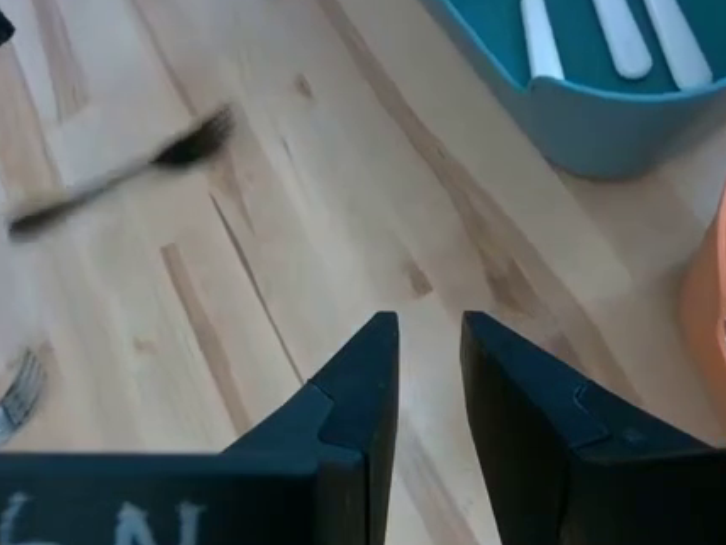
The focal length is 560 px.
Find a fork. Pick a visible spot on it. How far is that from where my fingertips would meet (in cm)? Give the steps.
Where the fingertips would meet: at (444, 343), depth ≈ 10.9 cm
Fork: at (119, 174), depth ≈ 36.1 cm
Forward = object depth - fingertip depth = 36.1 - 10.9 = 25.2 cm
Right of the fingertips ≈ -18.7 cm
Down from the fingertips ≈ -6.7 cm
Straight-line distance = √(forward² + right² + down²) = √(25.2² + (-18.7)² + (-6.7)²) = 32.1 cm
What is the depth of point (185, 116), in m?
0.361
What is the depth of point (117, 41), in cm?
39.2
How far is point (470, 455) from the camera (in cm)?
27.0
